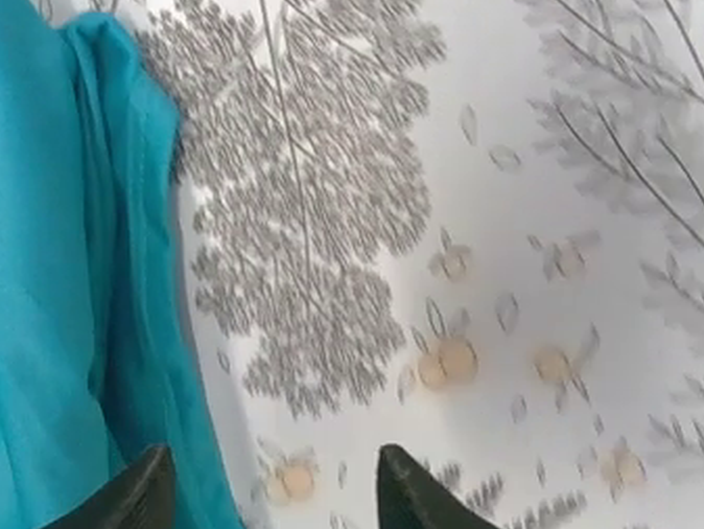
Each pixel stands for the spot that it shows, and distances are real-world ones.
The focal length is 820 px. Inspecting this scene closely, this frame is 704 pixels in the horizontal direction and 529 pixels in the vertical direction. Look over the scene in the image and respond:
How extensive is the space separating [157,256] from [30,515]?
0.079 metres

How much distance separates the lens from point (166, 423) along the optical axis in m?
0.229

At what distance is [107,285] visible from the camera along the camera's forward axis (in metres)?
0.220

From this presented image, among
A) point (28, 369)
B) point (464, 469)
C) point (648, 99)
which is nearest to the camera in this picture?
point (28, 369)

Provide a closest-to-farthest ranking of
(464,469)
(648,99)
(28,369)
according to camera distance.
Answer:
(28,369) → (648,99) → (464,469)

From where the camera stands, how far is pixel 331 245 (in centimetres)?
22.4

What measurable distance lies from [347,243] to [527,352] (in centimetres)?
5.5

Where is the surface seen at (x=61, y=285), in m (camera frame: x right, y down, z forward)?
(-0.069, 0.005, 0.189)

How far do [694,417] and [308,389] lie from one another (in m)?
0.100

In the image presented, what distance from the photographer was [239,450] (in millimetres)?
239

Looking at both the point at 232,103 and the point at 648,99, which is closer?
the point at 648,99

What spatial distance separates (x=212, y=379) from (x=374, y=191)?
0.073 metres

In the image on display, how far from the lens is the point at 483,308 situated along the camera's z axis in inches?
8.50

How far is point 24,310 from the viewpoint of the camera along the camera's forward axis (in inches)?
7.12

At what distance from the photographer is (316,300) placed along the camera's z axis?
0.745ft

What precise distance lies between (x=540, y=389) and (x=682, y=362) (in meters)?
0.034

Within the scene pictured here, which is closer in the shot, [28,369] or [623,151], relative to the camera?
[28,369]

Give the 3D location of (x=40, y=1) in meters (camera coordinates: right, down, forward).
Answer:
(-0.089, -0.075, 0.237)

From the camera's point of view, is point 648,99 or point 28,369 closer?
point 28,369

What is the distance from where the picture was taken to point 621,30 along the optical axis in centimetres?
20.0

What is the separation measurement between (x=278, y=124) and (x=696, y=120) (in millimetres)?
101

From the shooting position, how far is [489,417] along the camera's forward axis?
0.718ft

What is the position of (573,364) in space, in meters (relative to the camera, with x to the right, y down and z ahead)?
(0.056, 0.026, 0.212)
